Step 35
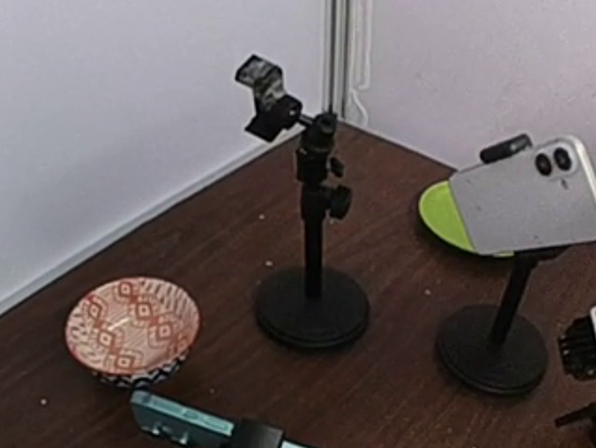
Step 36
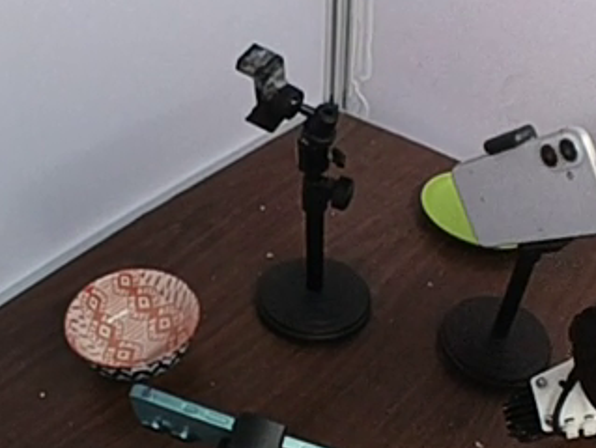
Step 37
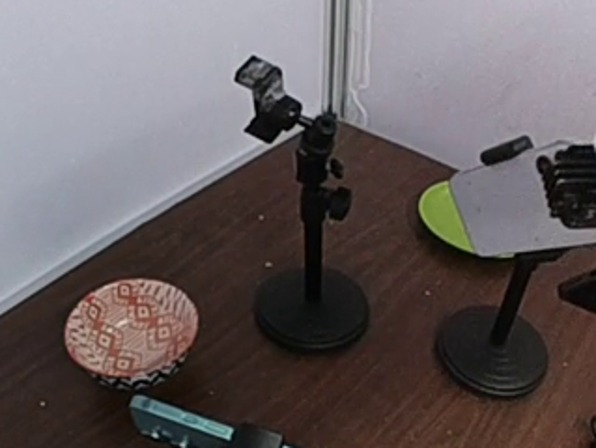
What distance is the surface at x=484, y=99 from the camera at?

approximately 85.5 centimetres

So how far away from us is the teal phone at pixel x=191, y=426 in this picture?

approximately 30.5 centimetres

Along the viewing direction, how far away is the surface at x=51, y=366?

approximately 55.1 centimetres

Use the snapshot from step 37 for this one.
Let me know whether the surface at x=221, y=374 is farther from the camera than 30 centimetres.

yes

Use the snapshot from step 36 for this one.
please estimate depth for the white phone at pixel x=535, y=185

approximately 42.1 centimetres

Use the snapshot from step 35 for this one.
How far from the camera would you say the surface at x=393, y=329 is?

approximately 60.9 centimetres

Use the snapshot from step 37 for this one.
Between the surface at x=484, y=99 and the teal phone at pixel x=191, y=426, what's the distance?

approximately 69.4 centimetres

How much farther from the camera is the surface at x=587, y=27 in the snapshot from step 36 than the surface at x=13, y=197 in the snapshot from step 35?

10.3 centimetres

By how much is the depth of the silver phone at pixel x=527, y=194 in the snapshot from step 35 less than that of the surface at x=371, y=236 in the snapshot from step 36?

28.2 centimetres

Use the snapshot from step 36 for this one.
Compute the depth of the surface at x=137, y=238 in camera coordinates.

approximately 69.7 centimetres

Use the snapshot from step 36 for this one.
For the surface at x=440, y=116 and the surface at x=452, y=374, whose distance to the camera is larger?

the surface at x=440, y=116

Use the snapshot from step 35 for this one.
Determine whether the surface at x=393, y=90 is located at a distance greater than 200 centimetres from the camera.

no

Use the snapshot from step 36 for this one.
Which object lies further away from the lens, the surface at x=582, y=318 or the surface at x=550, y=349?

the surface at x=550, y=349

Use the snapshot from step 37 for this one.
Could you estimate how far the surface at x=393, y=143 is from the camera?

approximately 91.2 centimetres

